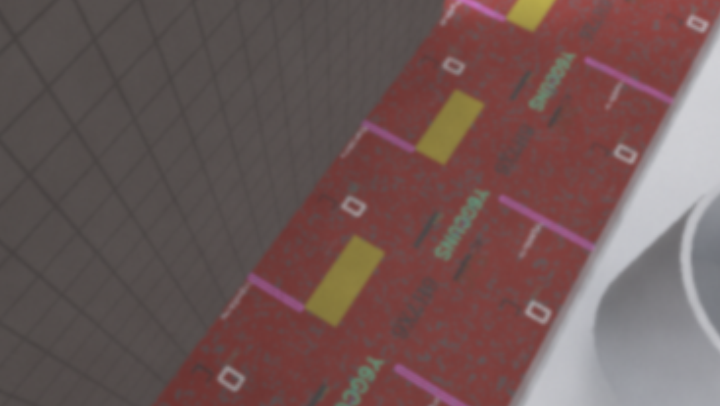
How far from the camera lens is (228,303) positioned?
0.922 m

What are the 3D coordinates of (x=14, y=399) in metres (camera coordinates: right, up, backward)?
(-0.298, -0.169, -0.557)

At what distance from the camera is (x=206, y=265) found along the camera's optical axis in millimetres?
789

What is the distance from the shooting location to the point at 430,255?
3.162 ft

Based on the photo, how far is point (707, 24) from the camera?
117.7 cm

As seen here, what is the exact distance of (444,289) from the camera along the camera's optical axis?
0.940 metres

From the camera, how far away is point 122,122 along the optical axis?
509 millimetres

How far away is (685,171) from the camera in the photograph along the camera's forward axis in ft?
1.037

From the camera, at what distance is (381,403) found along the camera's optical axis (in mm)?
864

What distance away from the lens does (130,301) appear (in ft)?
2.161
